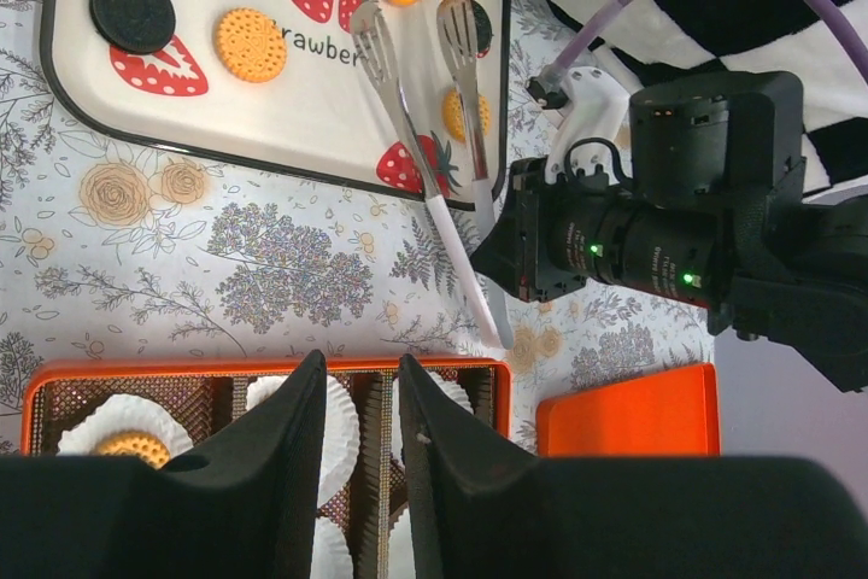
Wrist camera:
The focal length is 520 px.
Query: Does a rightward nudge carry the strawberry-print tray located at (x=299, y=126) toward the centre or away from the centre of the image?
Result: toward the centre
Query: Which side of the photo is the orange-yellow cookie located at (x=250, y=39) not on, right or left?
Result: right
